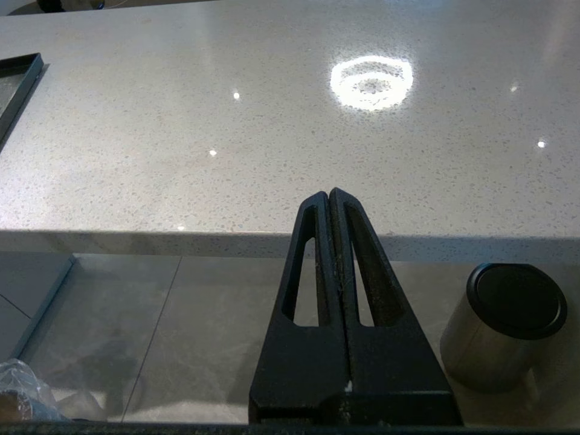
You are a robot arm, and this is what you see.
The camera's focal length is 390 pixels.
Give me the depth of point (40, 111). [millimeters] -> about 544 mm
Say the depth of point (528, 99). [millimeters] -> about 429 mm
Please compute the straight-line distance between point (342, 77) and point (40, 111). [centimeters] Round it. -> about 42 cm
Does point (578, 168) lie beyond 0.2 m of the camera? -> yep
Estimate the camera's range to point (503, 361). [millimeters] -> about 851 mm
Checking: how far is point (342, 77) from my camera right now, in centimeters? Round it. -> about 51 cm
